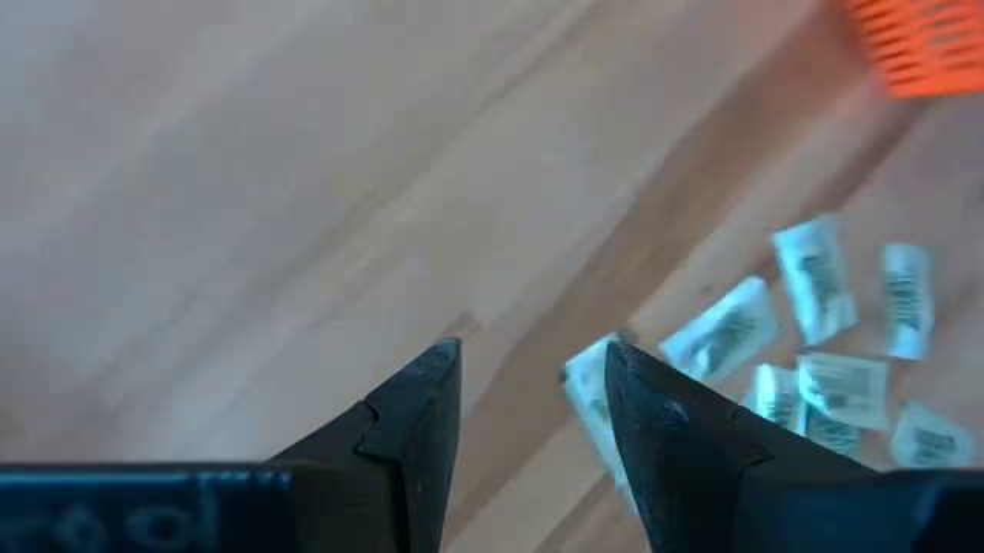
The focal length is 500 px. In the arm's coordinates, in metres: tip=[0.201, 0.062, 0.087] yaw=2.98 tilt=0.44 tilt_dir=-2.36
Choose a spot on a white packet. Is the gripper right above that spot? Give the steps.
White packet: pixel (807, 248)
Spot straight below the gripper: (457, 330)
Gap right in the image ≈ 0.178 m
Gap up in the image ≈ 0.037 m
Image right, in the arm's axes = (cos(yaw), sin(yaw)) = (cos(2.98), sin(2.98)) = (-0.987, 0.161)
Image up, in the arm's axes = (-sin(yaw), cos(yaw)) = (-0.161, -0.987)
Move = gap right × image right + gap up × image up = 0.178 × (-0.987, 0.161) + 0.037 × (-0.161, -0.987) = (-0.182, -0.008) m
Goal = tip + move = (0.201, 0.062) + (-0.182, -0.008) = (0.019, 0.054) m
Distance to move = √((-0.182)² + (-0.008)²) = 0.182 m
Lined up (within 0.02 m)? 0.182 ≥ 0.02, so no
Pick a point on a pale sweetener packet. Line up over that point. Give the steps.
Pale sweetener packet: pixel (907, 269)
Spot straight below the gripper: (457, 330)
Gap right in the image ≈ 0.247 m
Gap up in the image ≈ 0.026 m
Image right, in the arm's axes = (cos(yaw), sin(yaw)) = (cos(2.98), sin(2.98)) = (-0.987, 0.161)
Image up, in the arm's axes = (-sin(yaw), cos(yaw)) = (-0.161, -0.987)
Move = gap right × image right + gap up × image up = 0.247 × (-0.987, 0.161) + 0.026 × (-0.161, -0.987) = (-0.248, 0.014) m
Goal = tip + move = (0.201, 0.062) + (-0.248, 0.014) = (-0.047, 0.076) m
Distance to move = √((-0.248)² + 0.014²) = 0.248 m
Already lined up (within 0.02 m)? 0.248 ≥ 0.02, so no
